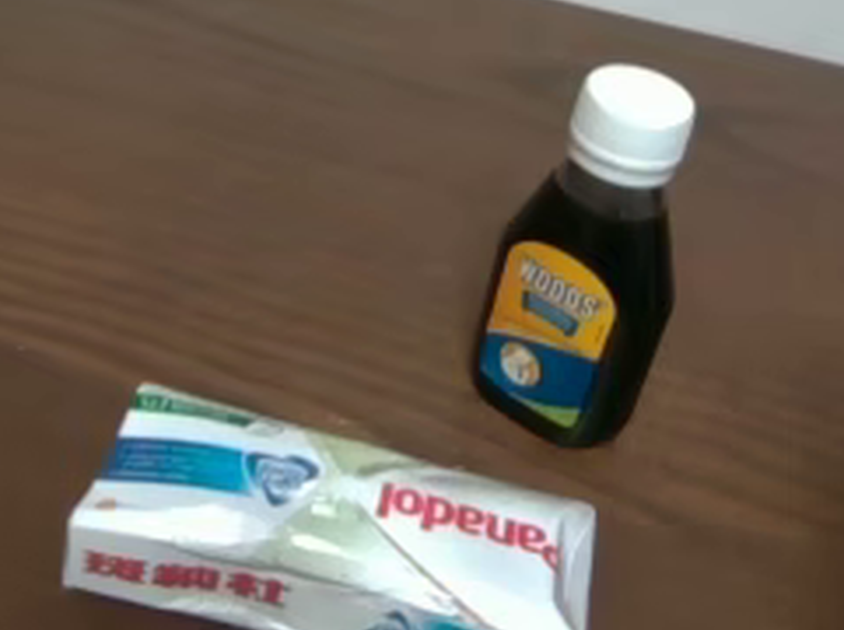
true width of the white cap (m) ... 0.030
